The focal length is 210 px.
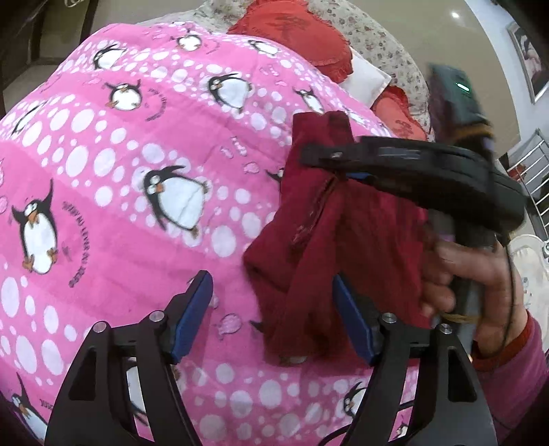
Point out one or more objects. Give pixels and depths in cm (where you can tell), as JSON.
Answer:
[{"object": "white pillow", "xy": [364, 79], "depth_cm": 59.6}, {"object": "pink sleeve", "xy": [508, 360]}, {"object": "red heart-shaped cushion", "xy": [295, 38]}, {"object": "dark red garment", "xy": [309, 240]}, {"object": "pink penguin blanket", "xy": [120, 172], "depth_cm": 12.0}]

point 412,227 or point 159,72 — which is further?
point 412,227

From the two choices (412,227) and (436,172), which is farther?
(412,227)

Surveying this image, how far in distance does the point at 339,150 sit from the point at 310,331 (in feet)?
0.43

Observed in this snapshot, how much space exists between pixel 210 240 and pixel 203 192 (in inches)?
1.54

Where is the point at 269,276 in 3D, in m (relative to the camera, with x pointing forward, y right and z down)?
(0.146, -0.002, 0.036)

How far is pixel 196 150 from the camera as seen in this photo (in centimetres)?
16.5

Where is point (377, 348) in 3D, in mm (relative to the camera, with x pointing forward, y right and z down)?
(64, 41, 47)

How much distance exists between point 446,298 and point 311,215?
0.394 ft

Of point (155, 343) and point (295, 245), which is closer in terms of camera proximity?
point (155, 343)

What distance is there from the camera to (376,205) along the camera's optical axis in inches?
8.96

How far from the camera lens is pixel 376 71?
617 millimetres

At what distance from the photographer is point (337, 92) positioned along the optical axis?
1.126 feet

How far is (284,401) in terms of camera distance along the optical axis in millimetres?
118

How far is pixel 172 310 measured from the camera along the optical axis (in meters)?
0.08

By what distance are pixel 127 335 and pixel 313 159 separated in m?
0.17

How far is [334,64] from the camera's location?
50.0 centimetres

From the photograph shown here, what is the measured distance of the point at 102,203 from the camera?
4.26 inches
